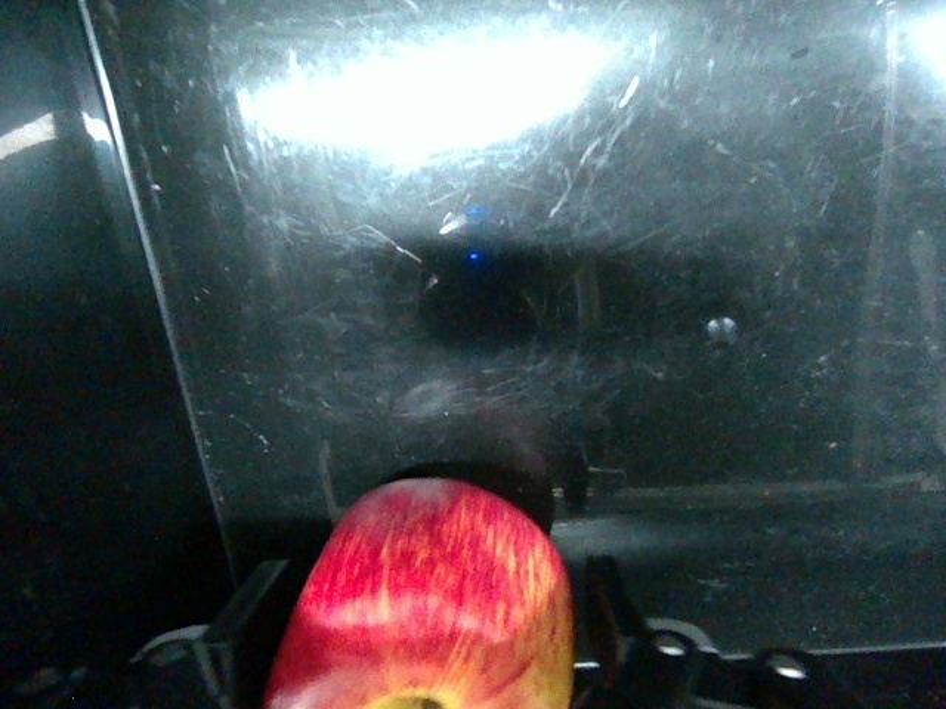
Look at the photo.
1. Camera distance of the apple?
12.0 cm
